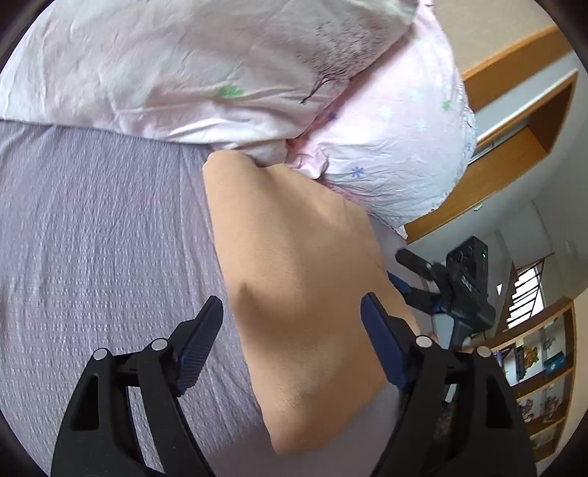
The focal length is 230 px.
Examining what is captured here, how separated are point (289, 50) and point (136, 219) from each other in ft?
0.59

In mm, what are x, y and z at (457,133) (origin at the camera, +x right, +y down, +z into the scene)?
(305, -197, 303)

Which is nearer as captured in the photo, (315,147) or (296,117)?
(296,117)

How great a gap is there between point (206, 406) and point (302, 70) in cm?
27.8

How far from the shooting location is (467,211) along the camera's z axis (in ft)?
4.42

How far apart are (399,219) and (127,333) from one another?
0.56m

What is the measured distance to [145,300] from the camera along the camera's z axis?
0.11 m

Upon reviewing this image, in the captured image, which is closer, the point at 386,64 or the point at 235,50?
the point at 235,50

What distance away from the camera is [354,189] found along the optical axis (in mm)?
382

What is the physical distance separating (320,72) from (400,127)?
0.15 meters

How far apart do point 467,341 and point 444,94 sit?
0.35 meters

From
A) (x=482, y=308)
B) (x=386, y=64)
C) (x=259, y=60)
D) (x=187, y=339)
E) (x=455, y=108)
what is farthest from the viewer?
(x=455, y=108)

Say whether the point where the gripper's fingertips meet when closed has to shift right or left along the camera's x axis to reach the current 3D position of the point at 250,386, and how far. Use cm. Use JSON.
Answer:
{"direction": "left", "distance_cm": 2.9}

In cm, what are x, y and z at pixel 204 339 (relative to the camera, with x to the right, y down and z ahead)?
(-3.8, 4.3, 8.5)

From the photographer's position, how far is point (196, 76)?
0.407 feet

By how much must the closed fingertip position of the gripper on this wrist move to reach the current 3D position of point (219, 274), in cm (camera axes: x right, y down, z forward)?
(-5.3, -0.9, 2.9)

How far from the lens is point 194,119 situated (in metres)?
0.16

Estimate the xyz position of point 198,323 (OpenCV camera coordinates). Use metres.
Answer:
(-0.040, 0.036, 0.086)

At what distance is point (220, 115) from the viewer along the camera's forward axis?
171 mm

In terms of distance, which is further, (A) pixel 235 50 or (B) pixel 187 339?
(A) pixel 235 50

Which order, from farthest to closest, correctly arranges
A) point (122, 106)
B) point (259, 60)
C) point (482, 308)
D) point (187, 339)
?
point (482, 308) > point (259, 60) > point (122, 106) > point (187, 339)

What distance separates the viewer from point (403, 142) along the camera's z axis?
0.935 feet

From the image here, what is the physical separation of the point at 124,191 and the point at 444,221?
1.82 meters

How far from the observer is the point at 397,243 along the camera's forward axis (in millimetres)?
554

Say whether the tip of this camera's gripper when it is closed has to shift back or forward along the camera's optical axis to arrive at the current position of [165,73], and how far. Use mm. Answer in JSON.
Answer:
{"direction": "back", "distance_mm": 23}

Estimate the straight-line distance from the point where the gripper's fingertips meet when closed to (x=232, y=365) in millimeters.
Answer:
64

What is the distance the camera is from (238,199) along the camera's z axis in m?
0.18
